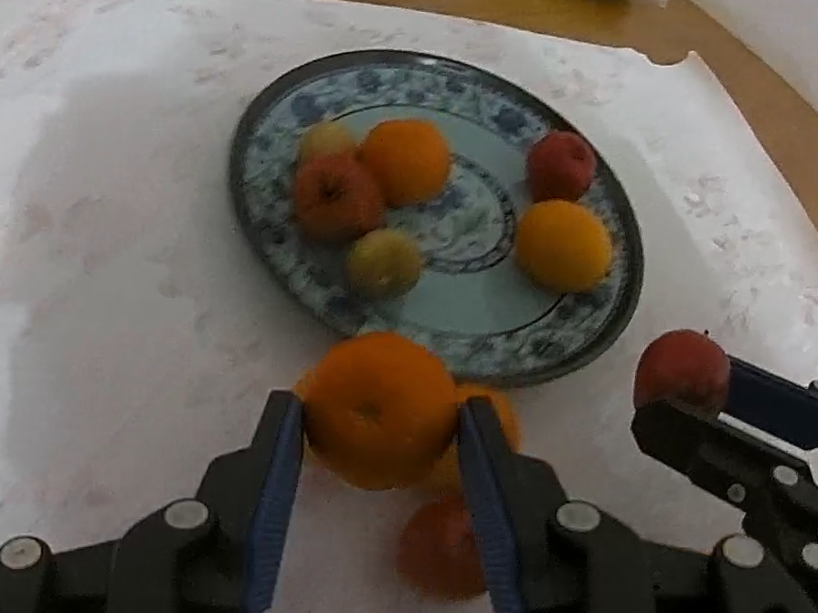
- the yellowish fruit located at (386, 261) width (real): 2.5 centimetres.
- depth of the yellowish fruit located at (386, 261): 18.1 centimetres.
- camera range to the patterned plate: 20.2 centimetres.
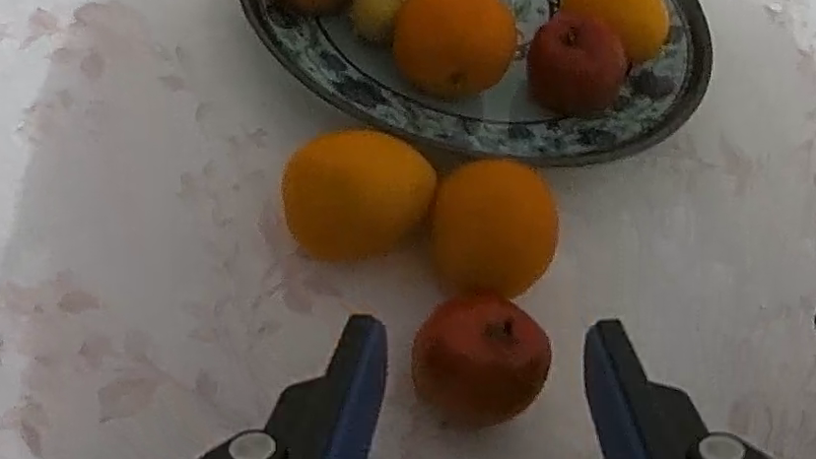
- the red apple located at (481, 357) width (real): 2.9 centimetres.
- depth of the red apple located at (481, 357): 12.0 centimetres.
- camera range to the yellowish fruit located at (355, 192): 13.5 centimetres.
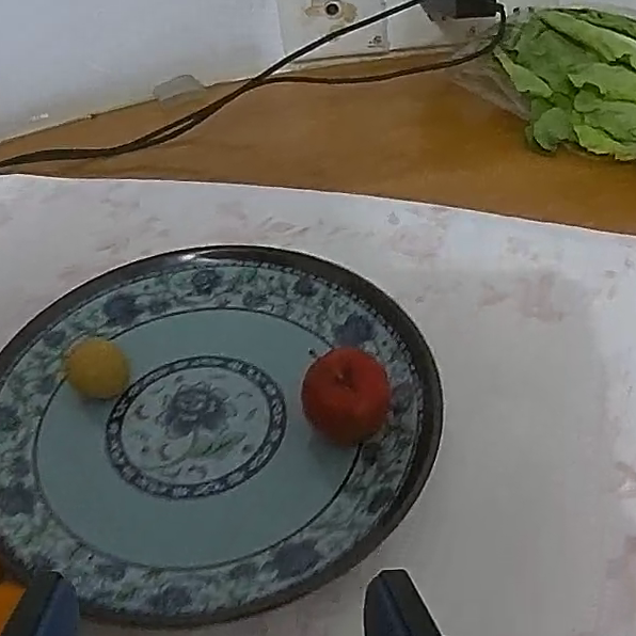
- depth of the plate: 22.2 centimetres.
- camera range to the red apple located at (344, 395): 20.7 centimetres.
